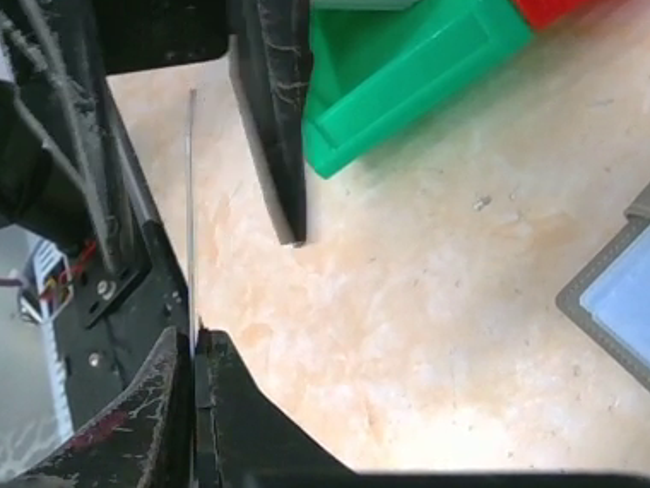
depth at the surface at (644, 76): 327 mm
the surface at (433, 250) or the surface at (212, 142) farther away: The surface at (212, 142)
the surface at (560, 401) depth estimate: 293 mm
direct distance the surface at (91, 168)–the surface at (476, 173): 250 mm
